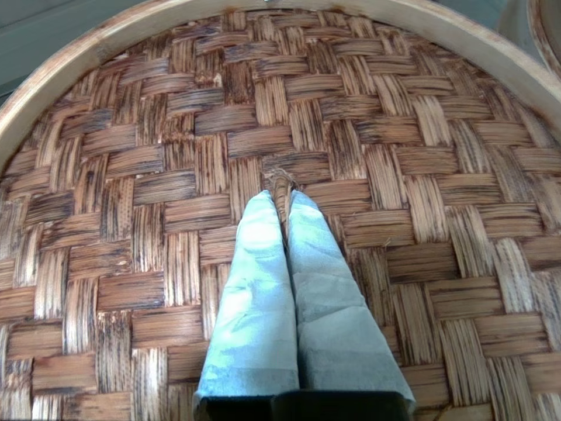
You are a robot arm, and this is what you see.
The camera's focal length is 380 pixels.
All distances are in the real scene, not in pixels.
Can you estimate how far the spot at pixel (156, 260) is from the spot at pixel (441, 364)?

112 mm

Camera-wise, the spot at pixel (227, 187) or the spot at pixel (441, 364), which is closer?

The spot at pixel (441, 364)

At what distance from the camera does the spot at pixel (529, 156) appear?

172 mm

